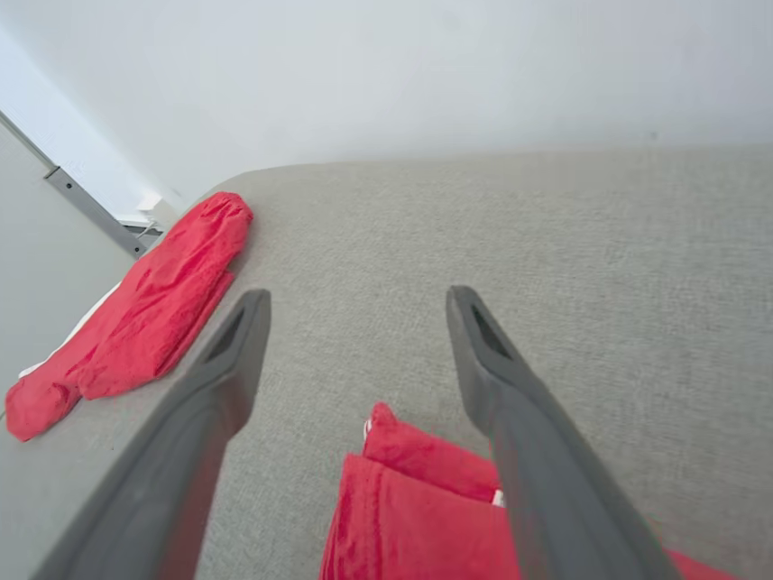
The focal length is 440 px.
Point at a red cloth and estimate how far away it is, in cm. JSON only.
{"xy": [134, 337], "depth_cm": 35.3}
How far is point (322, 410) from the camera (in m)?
0.260
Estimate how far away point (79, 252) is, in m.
1.061
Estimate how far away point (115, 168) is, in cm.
110.2
